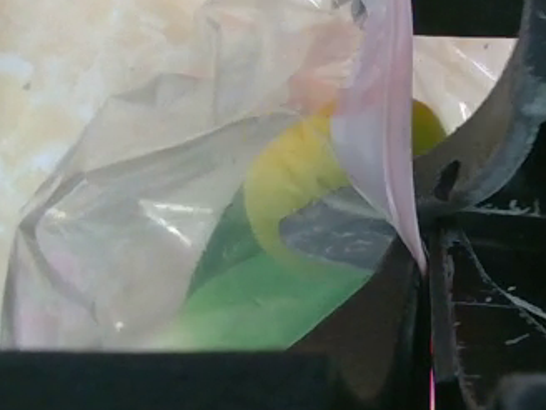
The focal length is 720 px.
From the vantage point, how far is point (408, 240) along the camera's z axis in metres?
0.126

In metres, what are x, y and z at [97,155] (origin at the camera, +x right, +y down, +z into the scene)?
(-0.091, -0.028, 0.415)

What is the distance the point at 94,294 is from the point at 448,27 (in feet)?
0.788

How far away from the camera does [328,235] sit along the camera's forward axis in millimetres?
182

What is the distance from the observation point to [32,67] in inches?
17.05

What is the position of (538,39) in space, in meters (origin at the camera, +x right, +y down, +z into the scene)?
(0.038, -0.024, 0.097)

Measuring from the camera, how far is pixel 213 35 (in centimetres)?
42.1

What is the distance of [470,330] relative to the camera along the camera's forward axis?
8.8 centimetres

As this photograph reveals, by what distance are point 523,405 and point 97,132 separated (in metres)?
0.404

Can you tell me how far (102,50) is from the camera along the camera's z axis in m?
0.432

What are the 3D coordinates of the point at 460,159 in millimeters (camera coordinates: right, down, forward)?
(34, -8, 129)

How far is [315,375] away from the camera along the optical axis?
0.036 meters

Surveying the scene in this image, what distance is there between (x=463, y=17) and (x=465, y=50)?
0.213 meters

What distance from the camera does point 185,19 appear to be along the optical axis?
431mm

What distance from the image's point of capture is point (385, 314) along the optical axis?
95 mm
